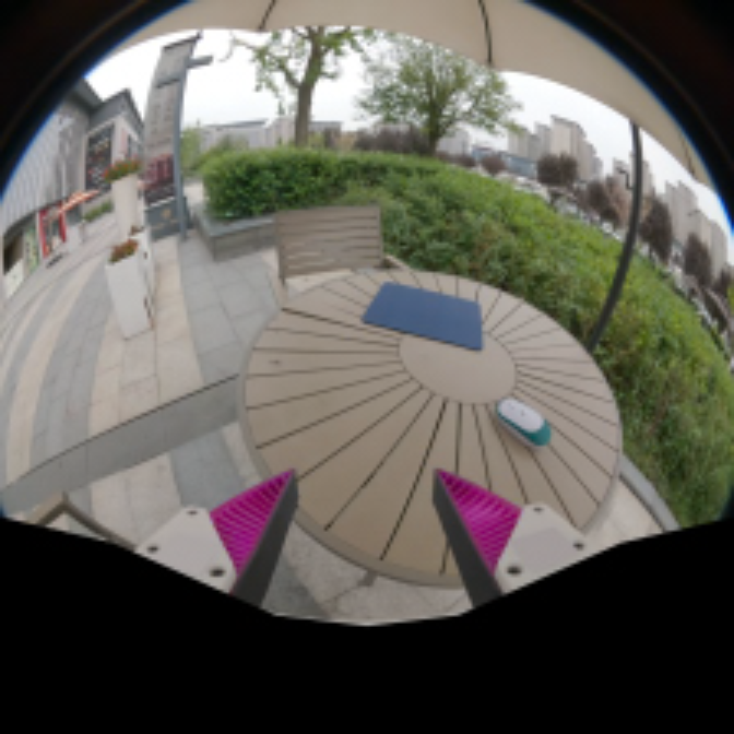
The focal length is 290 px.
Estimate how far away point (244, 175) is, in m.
2.434
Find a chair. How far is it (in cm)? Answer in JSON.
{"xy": [329, 240], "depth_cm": 112.7}
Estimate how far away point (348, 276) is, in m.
0.757
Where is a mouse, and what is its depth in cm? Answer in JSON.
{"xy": [525, 417], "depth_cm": 38.5}
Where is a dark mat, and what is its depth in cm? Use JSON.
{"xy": [424, 316], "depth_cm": 62.5}
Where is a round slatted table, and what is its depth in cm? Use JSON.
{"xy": [345, 411], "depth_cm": 41.3}
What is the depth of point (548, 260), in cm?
160.6
